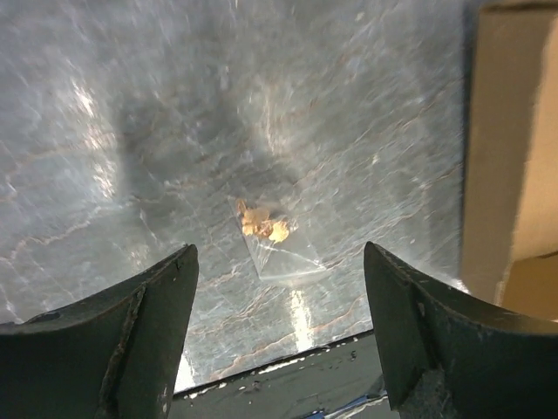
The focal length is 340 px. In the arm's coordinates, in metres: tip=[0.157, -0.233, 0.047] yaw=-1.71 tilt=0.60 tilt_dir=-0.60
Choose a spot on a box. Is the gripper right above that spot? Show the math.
Box: at (510, 204)
Going straight down, the gripper lands at: (257, 221)
Error right in the picture ~ 0.129 m
Error up in the picture ~ 0.011 m
Picture right, in the arm's axes = (cos(yaw), sin(yaw)) = (cos(-1.71), sin(-1.71)) = (-0.139, -0.990)
Picture up, in the arm's axes = (-sin(yaw), cos(yaw)) = (0.990, -0.139)
Move = error right * picture right + error up * picture up = 0.129 * (-0.139, -0.990) + 0.011 * (0.990, -0.139) = (-0.007, -0.129) m
Goal = tip + move = (0.157, -0.233) + (-0.007, -0.129) = (0.150, -0.362) m
Distance to move = sqrt((-0.007)**2 + (-0.129)**2) = 0.129 m
Lined up (within 0.02 m)? 0.129 >= 0.02, so no
